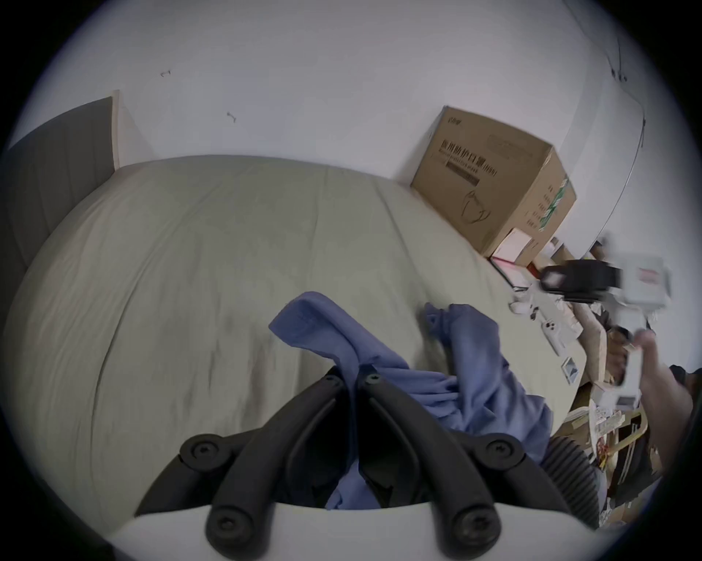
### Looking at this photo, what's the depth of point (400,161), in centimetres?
93.2 cm

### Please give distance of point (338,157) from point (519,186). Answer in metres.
0.751 m

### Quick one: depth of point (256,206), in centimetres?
42.2 cm

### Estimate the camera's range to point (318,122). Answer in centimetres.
69.4 cm

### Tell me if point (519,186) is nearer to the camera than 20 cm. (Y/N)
N

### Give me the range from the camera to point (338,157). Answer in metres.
0.838 m

